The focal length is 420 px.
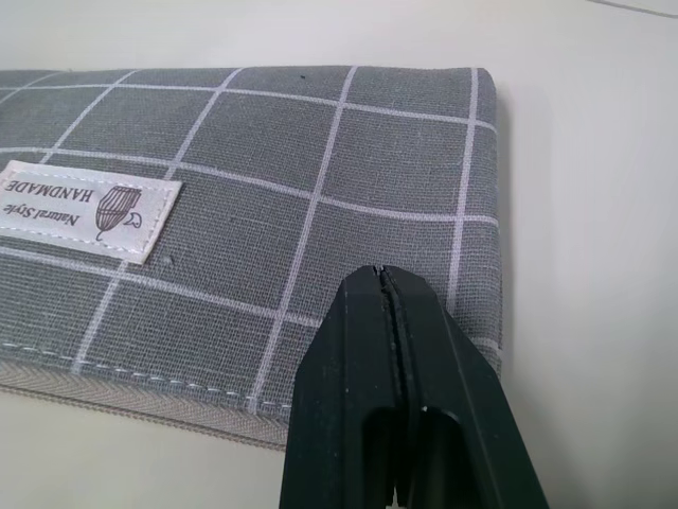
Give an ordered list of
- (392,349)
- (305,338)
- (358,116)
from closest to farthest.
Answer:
(392,349) < (305,338) < (358,116)

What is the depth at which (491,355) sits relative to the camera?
0.090 metres

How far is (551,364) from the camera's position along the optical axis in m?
0.097

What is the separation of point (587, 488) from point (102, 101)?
0.566 ft

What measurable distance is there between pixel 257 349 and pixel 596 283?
0.286ft

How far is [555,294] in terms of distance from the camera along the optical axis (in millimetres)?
107

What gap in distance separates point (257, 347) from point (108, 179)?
68mm

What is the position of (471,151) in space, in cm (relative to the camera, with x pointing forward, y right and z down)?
(12.1, 4.0, -3.0)

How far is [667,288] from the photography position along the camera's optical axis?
105mm

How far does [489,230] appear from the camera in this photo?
0.349 feet

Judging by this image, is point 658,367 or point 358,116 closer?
point 658,367

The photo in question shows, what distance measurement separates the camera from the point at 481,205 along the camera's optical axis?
111 millimetres

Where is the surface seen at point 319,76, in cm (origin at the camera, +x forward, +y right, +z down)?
(14.1, -0.5, -6.0)

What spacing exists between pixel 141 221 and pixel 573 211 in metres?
0.121

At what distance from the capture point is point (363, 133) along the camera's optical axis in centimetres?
12.7

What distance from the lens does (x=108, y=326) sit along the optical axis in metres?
0.094

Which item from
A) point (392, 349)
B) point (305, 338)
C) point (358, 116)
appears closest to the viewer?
point (392, 349)

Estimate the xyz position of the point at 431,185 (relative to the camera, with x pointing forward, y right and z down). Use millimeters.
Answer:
(116, 27, -19)

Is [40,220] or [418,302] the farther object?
[40,220]

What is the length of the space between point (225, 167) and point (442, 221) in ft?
0.203

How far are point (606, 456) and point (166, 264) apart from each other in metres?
0.106

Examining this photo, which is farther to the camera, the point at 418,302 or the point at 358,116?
the point at 358,116

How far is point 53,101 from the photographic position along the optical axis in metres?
0.143
